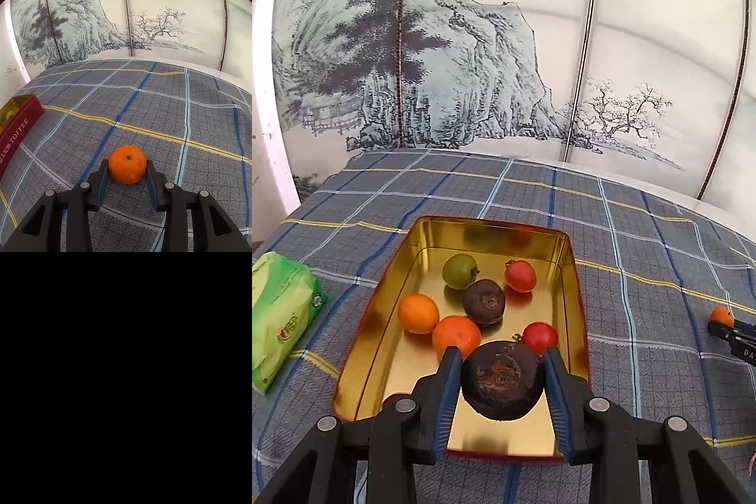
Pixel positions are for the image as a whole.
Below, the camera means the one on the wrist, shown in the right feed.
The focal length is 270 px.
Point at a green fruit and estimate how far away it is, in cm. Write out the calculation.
Pixel: (460, 272)
Edges: (445, 283), (474, 259)
Apparent size = sqrt((474 - 445)^2 + (283 - 259)^2) = 38 px
Real size ≈ 3.8 cm
Distance = focal length * real size / apparent size = 270 * 3.8 / 38 = 27.0 cm
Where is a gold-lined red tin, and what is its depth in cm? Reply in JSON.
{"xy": [361, 343], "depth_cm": 18.5}
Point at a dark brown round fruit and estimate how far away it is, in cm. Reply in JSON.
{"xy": [503, 381], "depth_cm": 9.6}
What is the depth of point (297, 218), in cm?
36.2
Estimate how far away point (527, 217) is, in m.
0.40
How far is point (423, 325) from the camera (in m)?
0.23
